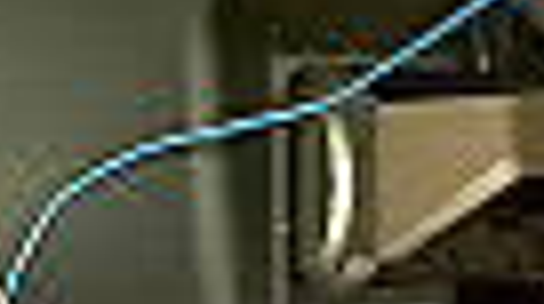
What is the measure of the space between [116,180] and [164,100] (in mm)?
53

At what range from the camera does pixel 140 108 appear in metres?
0.41

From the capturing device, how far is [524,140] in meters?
0.28

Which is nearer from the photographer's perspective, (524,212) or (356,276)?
(524,212)

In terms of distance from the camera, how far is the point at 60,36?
1.298 feet

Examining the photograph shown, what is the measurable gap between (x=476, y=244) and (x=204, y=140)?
0.516 ft

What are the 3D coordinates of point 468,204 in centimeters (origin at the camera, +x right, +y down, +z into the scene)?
(8.1, 2.2, 30.8)

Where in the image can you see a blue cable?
(156, 148)

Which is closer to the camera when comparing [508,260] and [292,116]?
[508,260]

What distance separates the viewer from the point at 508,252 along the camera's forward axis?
30.6cm

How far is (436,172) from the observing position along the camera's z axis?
314 mm

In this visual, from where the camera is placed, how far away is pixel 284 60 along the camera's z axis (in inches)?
16.03

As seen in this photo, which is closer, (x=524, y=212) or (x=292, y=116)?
(x=524, y=212)

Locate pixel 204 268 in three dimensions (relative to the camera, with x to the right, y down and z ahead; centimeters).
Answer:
(-3.9, 6.6, 41.3)

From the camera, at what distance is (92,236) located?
395 mm

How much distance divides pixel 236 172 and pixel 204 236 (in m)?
0.04

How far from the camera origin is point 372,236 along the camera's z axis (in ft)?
1.13
